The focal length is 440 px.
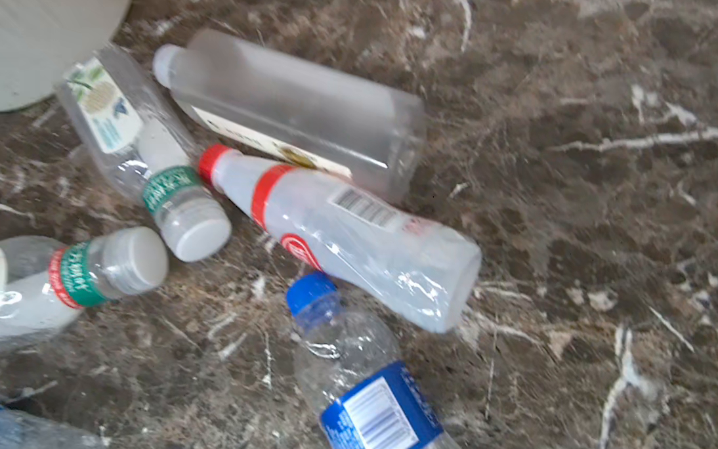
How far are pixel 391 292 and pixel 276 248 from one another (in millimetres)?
111

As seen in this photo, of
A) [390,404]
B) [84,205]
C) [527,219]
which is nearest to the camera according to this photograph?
[390,404]

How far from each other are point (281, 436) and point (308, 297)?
0.089 meters

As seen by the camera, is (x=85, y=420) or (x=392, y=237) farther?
(x=85, y=420)

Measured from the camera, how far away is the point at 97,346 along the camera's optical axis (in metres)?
0.323

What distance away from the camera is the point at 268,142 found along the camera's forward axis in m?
0.295

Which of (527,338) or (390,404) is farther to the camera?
(527,338)

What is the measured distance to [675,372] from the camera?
9.57 inches

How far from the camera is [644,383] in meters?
0.245

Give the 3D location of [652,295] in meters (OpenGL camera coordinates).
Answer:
(0.176, -0.040, -0.257)

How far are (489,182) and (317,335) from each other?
149mm

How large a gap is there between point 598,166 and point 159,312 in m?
0.317

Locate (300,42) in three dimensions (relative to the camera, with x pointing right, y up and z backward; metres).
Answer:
(-0.046, 0.139, -0.364)

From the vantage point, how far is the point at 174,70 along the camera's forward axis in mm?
323

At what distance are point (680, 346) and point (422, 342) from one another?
149 mm

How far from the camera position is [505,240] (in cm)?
28.4

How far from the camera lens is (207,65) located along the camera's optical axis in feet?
0.994

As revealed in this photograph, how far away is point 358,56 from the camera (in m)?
0.348

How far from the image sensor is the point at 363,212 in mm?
253

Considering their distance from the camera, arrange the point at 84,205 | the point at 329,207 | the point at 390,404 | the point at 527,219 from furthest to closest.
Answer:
the point at 84,205, the point at 527,219, the point at 329,207, the point at 390,404

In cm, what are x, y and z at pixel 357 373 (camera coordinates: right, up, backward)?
(0.0, -7.2, -22.8)

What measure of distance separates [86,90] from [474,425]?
32.9cm
